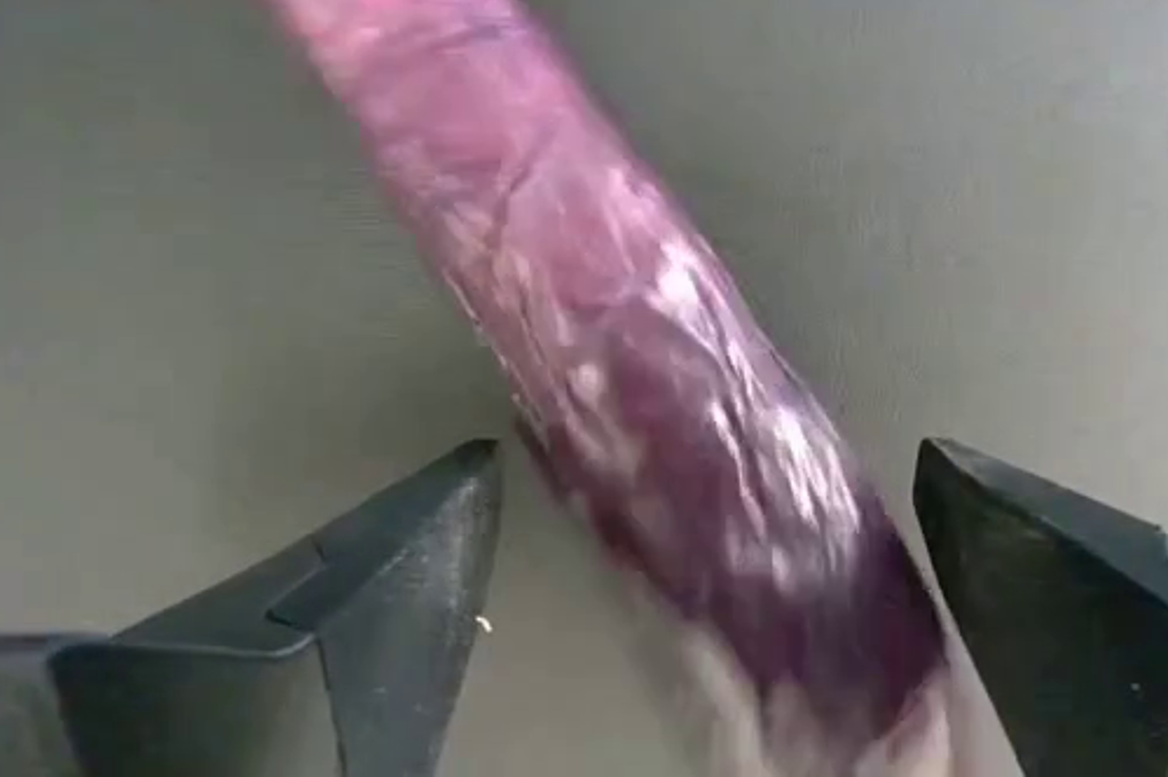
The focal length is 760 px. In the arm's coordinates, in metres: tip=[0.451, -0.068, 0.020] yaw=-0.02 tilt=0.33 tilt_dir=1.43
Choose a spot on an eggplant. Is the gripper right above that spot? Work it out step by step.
Eggplant: pixel (612, 380)
Spot straight below the gripper: (733, 482)
Error right in the image ≈ -0.017 m
Error up in the image ≈ 0.016 m
Image right, in the arm's axes = (cos(yaw), sin(yaw)) = (cos(-0.02), sin(-0.02)) = (1.000, -0.020)
Image up, in the arm's axes = (-sin(yaw), cos(yaw)) = (0.020, 1.000)
Move = error right × image right + error up × image up = -0.017 × (1.000, -0.020) + 0.016 × (0.020, 1.000) = (-0.017, 0.016) m
Target = tip + move = (0.451, -0.068) + (-0.017, 0.016) = (0.434, -0.052) m
Length of the move = √((-0.017)² + 0.016²) = 0.023 m
Lined up (within 0.02 m)? 0.023 ≥ 0.02, so no
